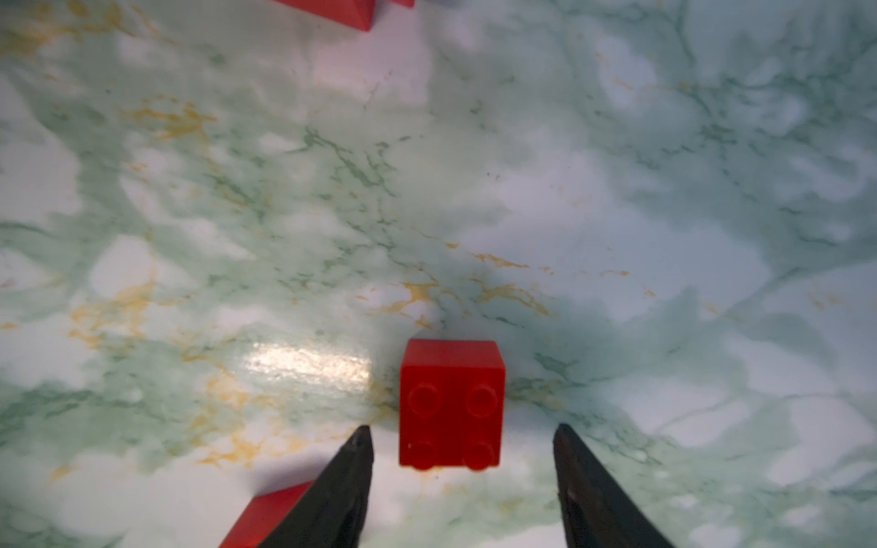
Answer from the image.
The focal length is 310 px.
**How far left or right of the fingertips is the red square four-stud brick at [451, 403]? (in centimetres) Return JSON. Use signs: + is left.**
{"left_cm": 0.2}

